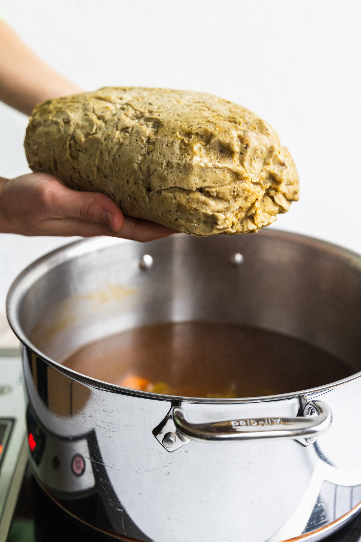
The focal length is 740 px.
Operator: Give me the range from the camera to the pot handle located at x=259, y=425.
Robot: ~0.524 meters
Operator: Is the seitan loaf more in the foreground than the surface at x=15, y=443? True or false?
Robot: true
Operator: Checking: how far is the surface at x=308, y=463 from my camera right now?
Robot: ~0.570 meters
